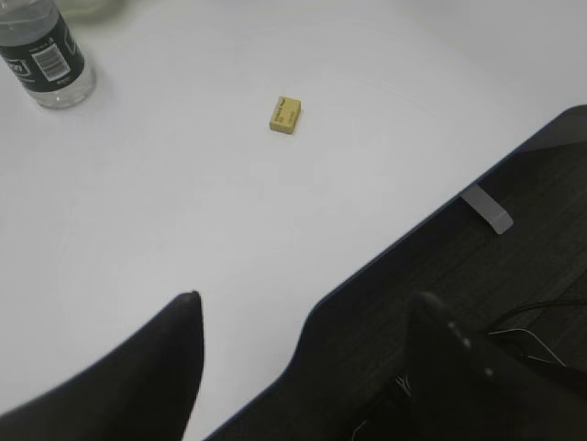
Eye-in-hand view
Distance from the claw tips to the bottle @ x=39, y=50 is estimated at 33.4 cm.
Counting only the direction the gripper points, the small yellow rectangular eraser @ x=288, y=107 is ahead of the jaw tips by 30.8 cm.
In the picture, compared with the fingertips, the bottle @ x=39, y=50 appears higher.
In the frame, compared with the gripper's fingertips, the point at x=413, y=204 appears higher.
